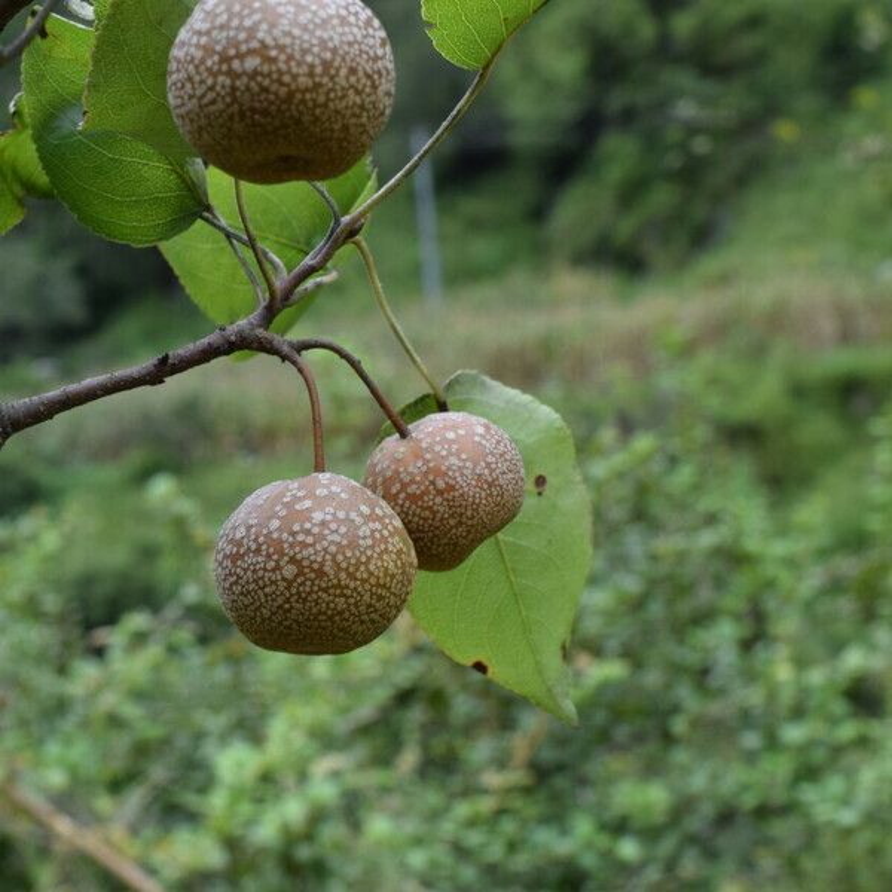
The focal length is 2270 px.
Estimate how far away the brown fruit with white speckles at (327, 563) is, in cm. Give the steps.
Edges: (213, 563), (417, 563)
Actual span ≈ 2.5 cm
Span in pixels = 417 − 213 = 204 px
Depth = focal length × actual span / span in pixels = 2270 × 2.5 / 204 = 27.8 cm
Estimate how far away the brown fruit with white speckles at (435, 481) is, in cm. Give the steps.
Edges: (396, 514), (512, 439)
Actual span ≈ 1.8 cm
Span in pixels = √((512 − 396)² + (514 − 439)²) = 138 px
Depth = focal length × actual span / span in pixels = 2270 × 1.8 / 138 = 29.6 cm
